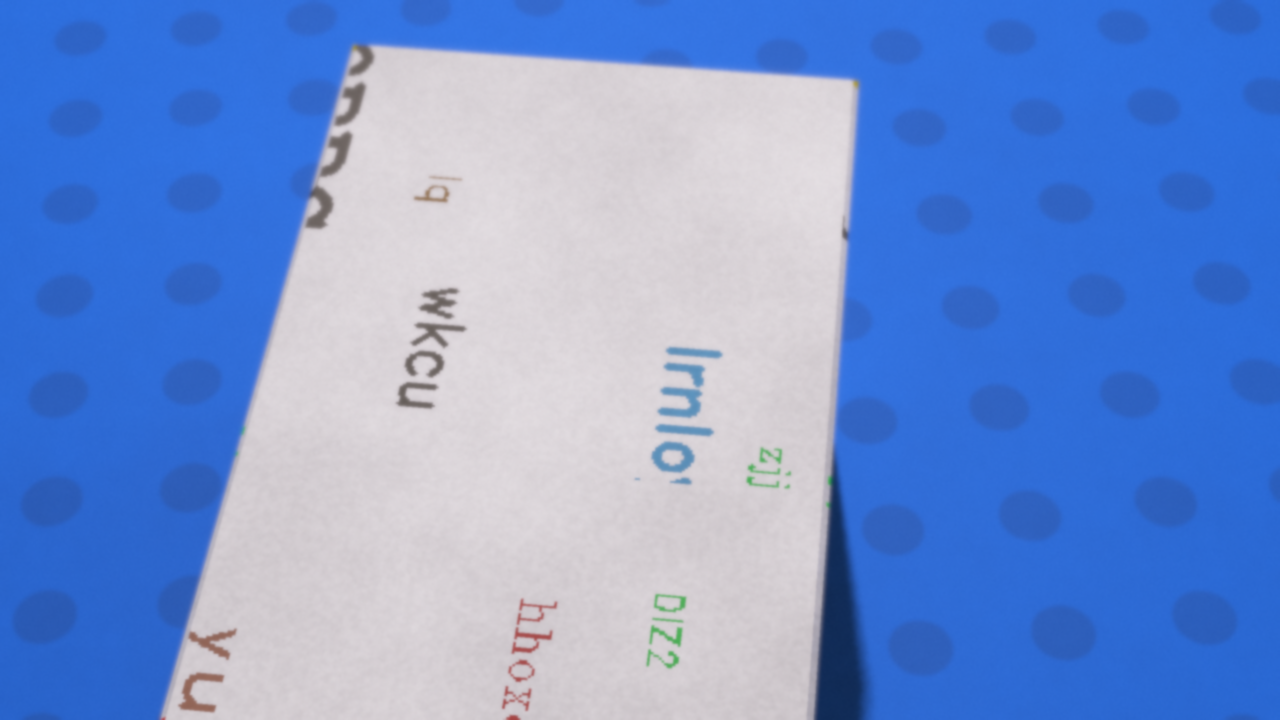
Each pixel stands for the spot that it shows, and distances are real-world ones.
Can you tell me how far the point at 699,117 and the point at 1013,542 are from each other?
87 millimetres

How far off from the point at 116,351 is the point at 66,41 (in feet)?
0.251

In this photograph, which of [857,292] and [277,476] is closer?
[277,476]

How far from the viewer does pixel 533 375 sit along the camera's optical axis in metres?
0.263

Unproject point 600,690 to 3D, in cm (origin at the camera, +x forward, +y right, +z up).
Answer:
(23.5, -0.4, -3.5)

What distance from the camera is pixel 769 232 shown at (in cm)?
27.7

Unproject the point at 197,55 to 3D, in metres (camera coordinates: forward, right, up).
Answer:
(0.402, -0.080, 0.055)

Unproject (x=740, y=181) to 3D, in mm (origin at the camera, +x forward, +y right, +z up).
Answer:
(283, 13, 23)

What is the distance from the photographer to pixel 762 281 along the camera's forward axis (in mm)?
272

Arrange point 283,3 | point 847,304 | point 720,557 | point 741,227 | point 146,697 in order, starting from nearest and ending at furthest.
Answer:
point 720,557
point 741,227
point 146,697
point 847,304
point 283,3

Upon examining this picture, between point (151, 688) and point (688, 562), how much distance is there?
10.7cm

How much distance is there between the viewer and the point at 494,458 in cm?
25.5

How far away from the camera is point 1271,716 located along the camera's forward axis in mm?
313

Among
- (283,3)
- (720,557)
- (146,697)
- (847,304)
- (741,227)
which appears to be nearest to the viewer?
(720,557)

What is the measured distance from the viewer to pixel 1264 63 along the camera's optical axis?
399 mm

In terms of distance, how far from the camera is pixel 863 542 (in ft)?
1.091

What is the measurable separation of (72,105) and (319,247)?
13.6 centimetres

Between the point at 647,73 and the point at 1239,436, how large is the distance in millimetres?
116

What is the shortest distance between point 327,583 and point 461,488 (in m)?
0.019

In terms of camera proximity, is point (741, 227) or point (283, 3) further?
point (283, 3)

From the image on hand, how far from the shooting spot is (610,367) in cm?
26.3

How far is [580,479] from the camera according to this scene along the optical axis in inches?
9.96

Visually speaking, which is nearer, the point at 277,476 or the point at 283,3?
the point at 277,476
